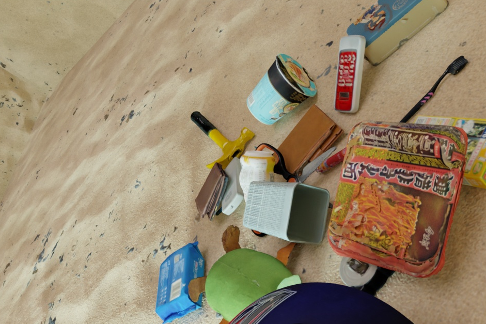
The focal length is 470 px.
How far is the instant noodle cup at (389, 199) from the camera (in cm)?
61.3
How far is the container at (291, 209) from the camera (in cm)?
76.9
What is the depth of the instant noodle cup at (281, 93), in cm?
98.6
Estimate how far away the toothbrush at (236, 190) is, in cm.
97.8
